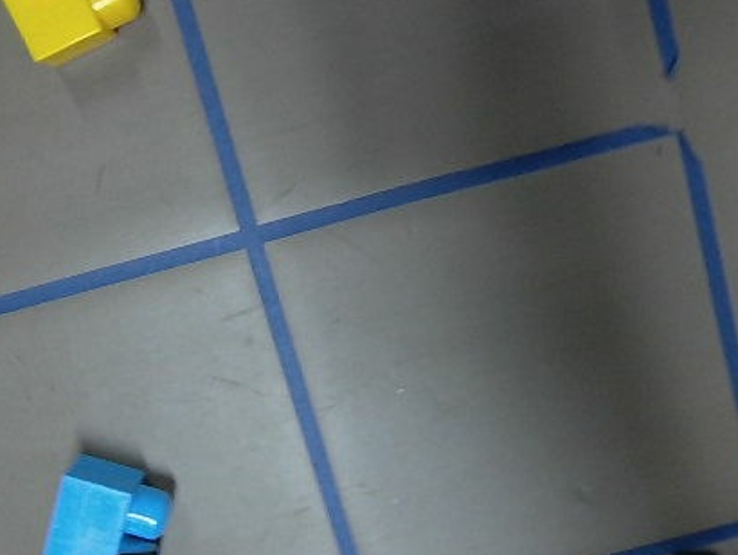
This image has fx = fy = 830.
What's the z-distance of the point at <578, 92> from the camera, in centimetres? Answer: About 44.3 centimetres from the camera.
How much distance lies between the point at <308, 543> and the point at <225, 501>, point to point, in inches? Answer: They're about 2.1 inches apart.
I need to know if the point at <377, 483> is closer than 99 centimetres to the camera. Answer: yes
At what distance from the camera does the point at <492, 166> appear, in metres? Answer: 0.449 metres or so.
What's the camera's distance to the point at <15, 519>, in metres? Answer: It's about 0.477 metres away.
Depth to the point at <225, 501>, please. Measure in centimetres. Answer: 47.8 centimetres from the camera.
